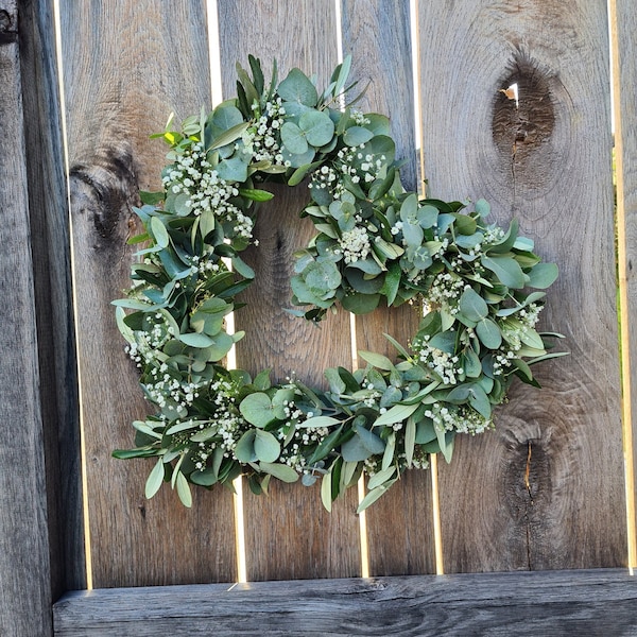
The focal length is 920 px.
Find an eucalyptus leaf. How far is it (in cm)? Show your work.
Position in the image: (154, 479)
Opposite edges: (148, 498), (161, 459)
Span in pixels = sqrt((161 - 148)**2 + (498 - 459)**2) = 41 px
True span ~ 4.1 cm
Distance from the camera = focal length * true span / span in pixels = 920 * 4.1 / 41 = 92.0 cm
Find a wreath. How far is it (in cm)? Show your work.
Position in the image: (324, 276)
Opposite edges: (161, 177), (489, 426)
Span in pixels = sqrt((489 - 161)**2 + (426 - 177)**2) = 412 px
True span ~ 39.7 cm
Distance from the camera = focal length * true span / span in pixels = 920 * 39.7 / 412 = 88.7 cm
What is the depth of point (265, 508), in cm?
95.3
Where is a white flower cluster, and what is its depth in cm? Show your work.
Position in the image: (204, 188)
Opposite edges: (175, 158), (251, 236)
Span in pixels = sqrt((251 - 175)**2 + (236 - 158)**2) = 109 px
True span ~ 10.4 cm
Distance from the camera = focal length * true span / span in pixels = 920 * 10.4 / 109 = 87.8 cm
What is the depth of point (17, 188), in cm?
91.8
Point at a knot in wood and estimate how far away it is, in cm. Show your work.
Position in the image: (523, 110)
Opposite edges: (517, 158), (530, 61)
Span in pixels = sqrt((530 - 517)**2 + (158 - 61)**2) = 98 px
True span ~ 10.1 cm
Distance from the camera = focal length * true span / span in pixels = 920 * 10.1 / 98 = 94.8 cm
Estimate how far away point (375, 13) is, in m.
0.940
